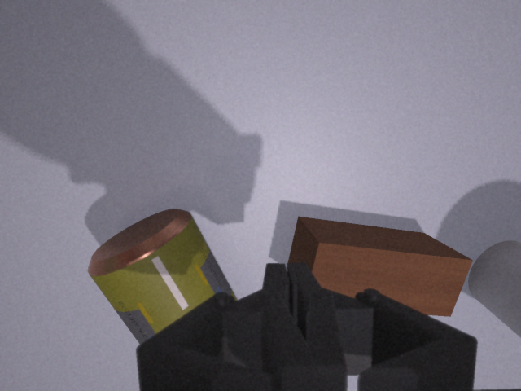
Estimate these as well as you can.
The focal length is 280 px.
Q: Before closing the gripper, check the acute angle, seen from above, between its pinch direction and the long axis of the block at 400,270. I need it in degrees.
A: ~12°.
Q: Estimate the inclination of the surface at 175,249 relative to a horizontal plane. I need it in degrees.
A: ~44°.
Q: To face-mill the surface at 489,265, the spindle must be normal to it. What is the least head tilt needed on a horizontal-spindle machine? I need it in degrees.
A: ~6°.
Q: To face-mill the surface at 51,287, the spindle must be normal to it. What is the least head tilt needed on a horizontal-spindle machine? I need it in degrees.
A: ~90°.
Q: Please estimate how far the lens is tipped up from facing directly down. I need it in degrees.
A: ~17°.
